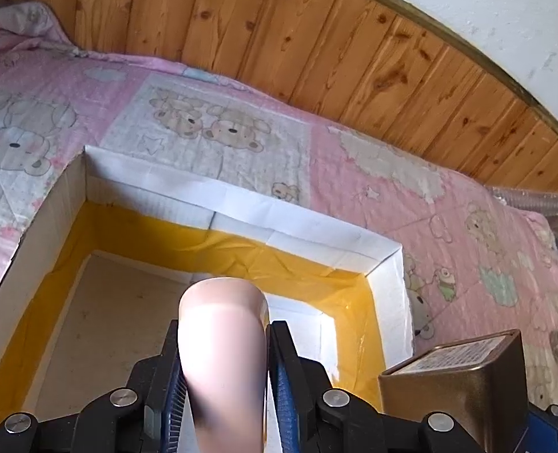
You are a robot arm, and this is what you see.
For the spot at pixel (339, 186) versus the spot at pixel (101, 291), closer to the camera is the spot at pixel (101, 291).
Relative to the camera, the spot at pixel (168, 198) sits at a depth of 22 cm.
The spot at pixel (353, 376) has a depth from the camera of 24 cm.
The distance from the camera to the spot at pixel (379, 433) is 7 cm.
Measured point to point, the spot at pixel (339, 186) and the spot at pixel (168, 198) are 28 cm apart.
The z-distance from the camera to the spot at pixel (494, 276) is 49 cm.
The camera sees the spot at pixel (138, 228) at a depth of 25 cm.
